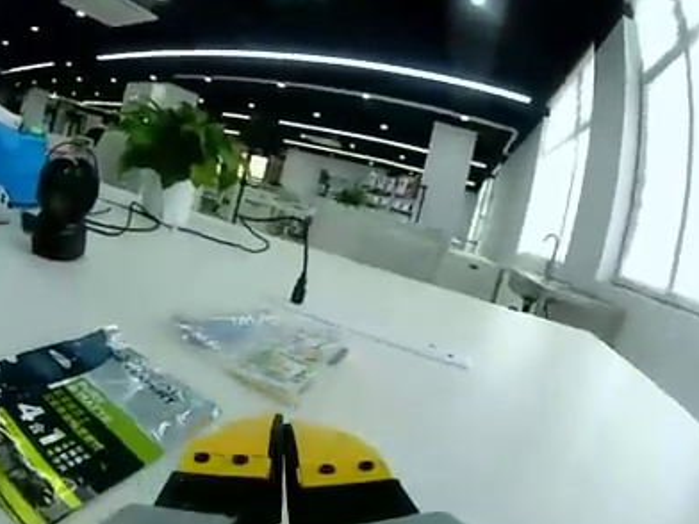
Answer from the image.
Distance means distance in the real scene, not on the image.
how far pixel (302, 132) from pixel (550, 109) approx. 3.438 m
How far back is pixel (302, 132) relative to pixel (52, 444), as seen by the camera? approx. 5.119 m
Estimate how far from the lens pixel (550, 109) is. approx. 3.745 m
